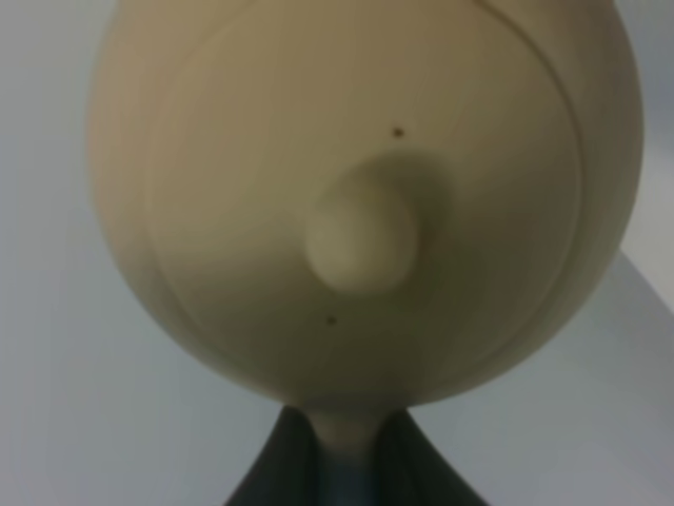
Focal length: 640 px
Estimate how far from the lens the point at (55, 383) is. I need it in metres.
The camera is 0.213 m from the point at (55, 383).
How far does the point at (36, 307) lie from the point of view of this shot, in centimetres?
Approximately 20.6 cm.
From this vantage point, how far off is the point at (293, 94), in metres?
0.079 m, roughly.
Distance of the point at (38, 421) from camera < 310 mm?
Yes
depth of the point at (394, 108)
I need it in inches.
Approximately 3.1 in.
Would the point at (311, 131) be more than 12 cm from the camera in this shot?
No
